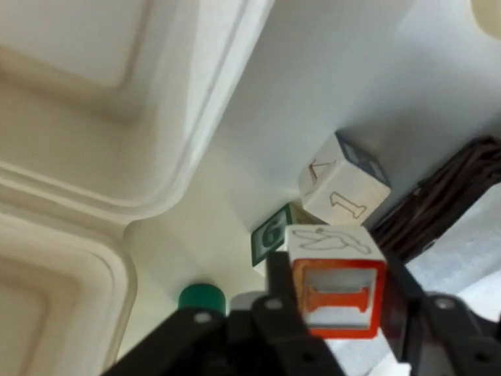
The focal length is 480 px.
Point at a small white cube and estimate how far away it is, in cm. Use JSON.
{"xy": [340, 298], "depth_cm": 15.6}
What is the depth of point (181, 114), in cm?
19.0
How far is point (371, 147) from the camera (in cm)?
23.6
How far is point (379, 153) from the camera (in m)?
0.238
